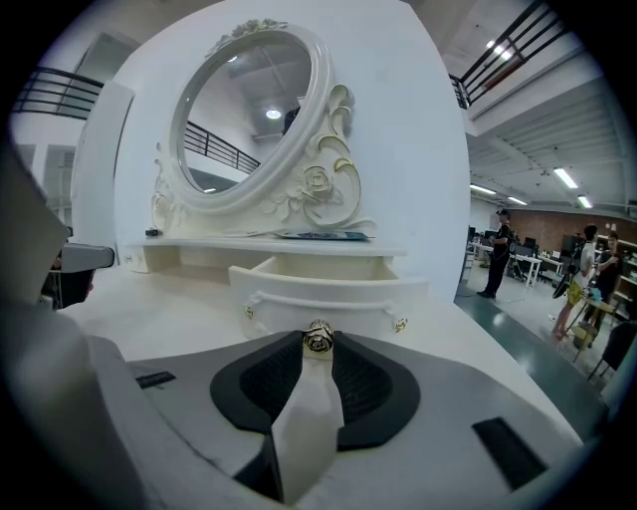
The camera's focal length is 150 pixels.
Find the depth of the small stud at [398, 326]. It's roughly 11.1 cm from the lens.
The point at [255, 319] to the small stud at [398, 326], how far? About 12.3 cm.
which one is more distant the point at [190, 225] or the point at [241, 316] The point at [190, 225] is further away.
What is the distance between the point at [458, 257] and the point at [241, 316], measured point to point? Just about 48.8 cm.
the camera and the point at [197, 202] less than 20 cm apart? Answer yes or no. No.
